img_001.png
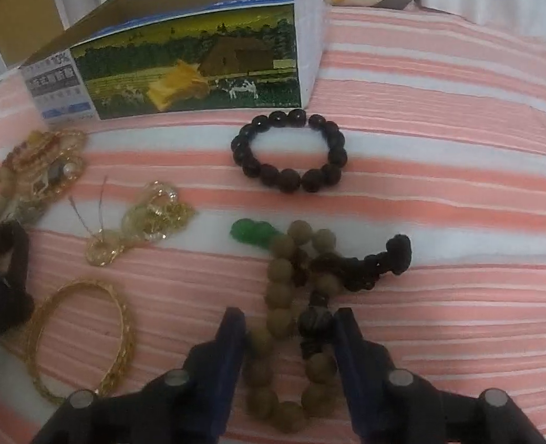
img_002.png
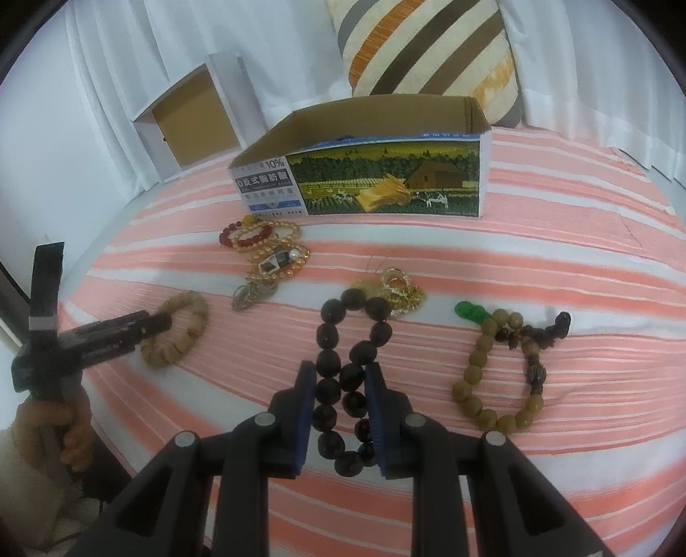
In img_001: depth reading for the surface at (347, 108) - 22 centimetres
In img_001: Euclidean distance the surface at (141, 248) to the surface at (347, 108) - 17 centimetres
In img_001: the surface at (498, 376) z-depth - 10 centimetres
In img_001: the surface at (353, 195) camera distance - 17 centimetres
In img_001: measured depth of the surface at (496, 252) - 13 centimetres
